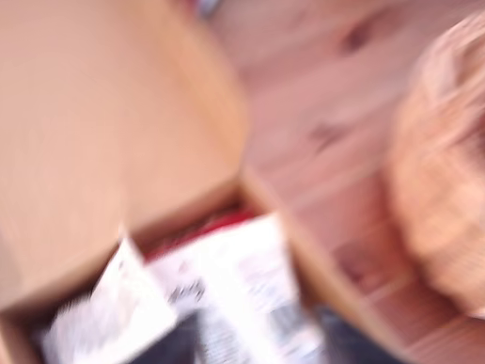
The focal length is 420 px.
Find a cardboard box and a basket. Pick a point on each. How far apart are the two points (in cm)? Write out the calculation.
Cardboard box: at (95, 115), depth: about 31.4 cm
Basket: at (467, 124), depth: about 25.7 cm
Difference in the image plane: about 24.5 cm
Depth difference = 31.4 - 25.7 = 5.7 cm
Straight-line distance = sqrt(difference in the image plane^2 + depth difference^2) = sqrt(24.5^2 + 5.7^2) = 25.2 cm
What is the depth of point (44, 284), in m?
0.289
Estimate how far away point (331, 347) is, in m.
0.119
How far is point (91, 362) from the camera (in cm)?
27.2
